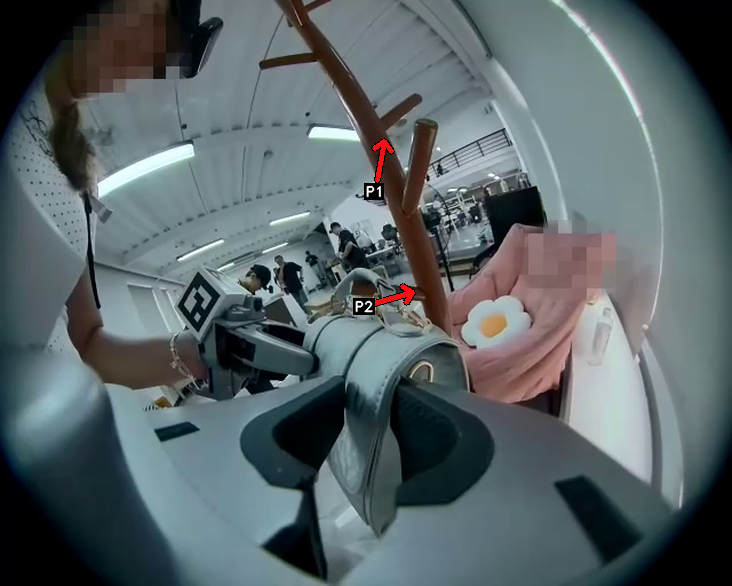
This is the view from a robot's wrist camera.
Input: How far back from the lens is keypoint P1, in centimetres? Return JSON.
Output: {"estimate_cm": 13.9}
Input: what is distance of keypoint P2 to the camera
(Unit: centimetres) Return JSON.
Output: {"estimate_cm": 17.1}
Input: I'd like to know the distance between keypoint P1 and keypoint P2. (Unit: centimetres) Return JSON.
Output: {"estimate_cm": 15.5}
